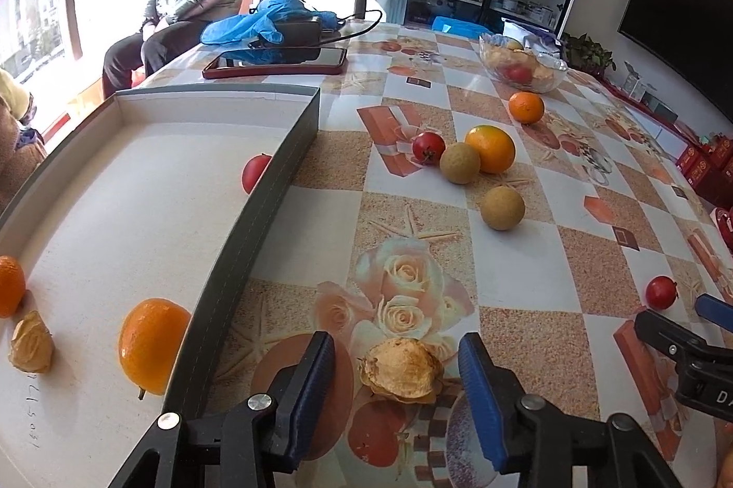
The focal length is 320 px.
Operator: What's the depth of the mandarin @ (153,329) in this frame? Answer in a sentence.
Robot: It's 3.3 inches away.
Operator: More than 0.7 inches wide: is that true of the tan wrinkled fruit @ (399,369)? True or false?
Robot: True
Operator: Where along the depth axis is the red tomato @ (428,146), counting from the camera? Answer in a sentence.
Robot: It's about 7.6 inches away.
